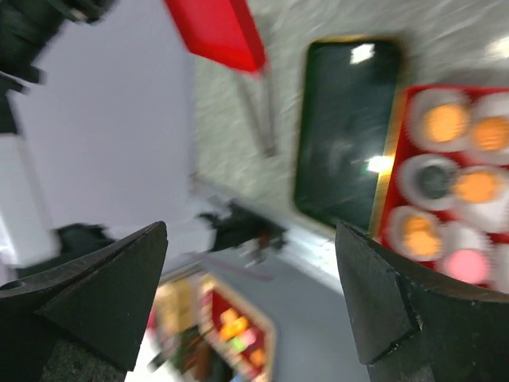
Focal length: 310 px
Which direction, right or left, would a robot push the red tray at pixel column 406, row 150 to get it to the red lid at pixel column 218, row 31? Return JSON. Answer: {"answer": "left"}
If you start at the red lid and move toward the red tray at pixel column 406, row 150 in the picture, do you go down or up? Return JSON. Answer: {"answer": "down"}
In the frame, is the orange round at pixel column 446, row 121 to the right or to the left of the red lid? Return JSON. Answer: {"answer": "right"}
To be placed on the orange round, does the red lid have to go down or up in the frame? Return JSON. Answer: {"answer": "down"}
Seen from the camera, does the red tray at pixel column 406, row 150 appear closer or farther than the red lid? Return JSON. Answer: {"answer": "farther"}
